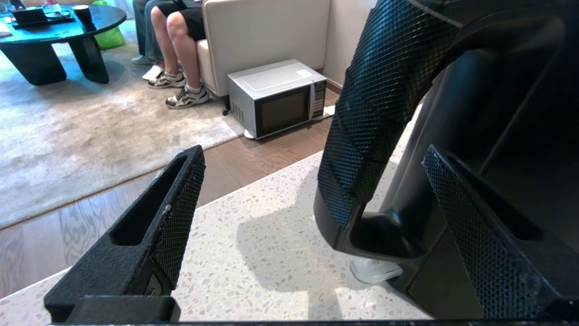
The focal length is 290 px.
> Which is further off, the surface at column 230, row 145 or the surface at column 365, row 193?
Looks like the surface at column 230, row 145.
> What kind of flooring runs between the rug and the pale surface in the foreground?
It is a brown wood-look floor laid in planks.
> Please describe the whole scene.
The view looks past black gripper fingers at a large black object with a textured curved part, close to the camera over a pale surface. Beyond it, a silver microwave sits on the floor near a light-coloured seat where someone in shorts and sneakers is sitting. A dark round table stands on a pale rug in the background.
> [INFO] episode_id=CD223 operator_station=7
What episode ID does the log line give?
The episode ID is CD223.
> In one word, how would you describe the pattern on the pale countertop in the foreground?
Speckled
